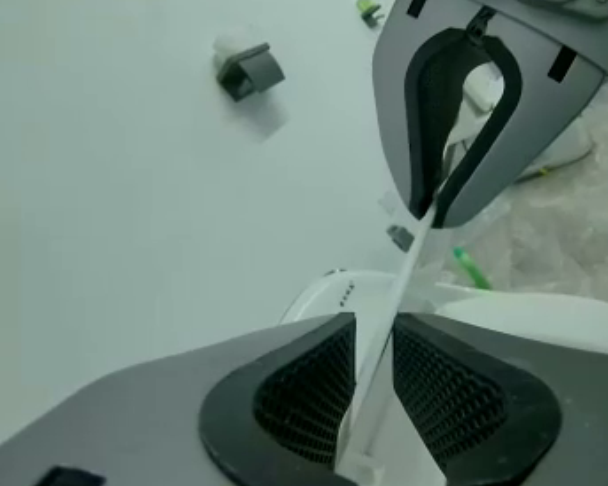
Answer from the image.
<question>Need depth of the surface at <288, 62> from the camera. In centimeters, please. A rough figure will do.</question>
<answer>The depth is 86 centimeters.</answer>
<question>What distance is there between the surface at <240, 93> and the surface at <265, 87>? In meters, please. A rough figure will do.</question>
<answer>0.08 meters</answer>
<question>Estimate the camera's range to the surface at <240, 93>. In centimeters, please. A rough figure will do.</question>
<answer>Looks like 73 centimeters.</answer>
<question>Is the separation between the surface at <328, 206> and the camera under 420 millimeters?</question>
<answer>No.</answer>
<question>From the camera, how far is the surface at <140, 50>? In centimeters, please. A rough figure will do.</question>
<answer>Maybe 59 centimeters.</answer>
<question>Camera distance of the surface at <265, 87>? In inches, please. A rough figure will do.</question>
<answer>Maybe 28 inches.</answer>
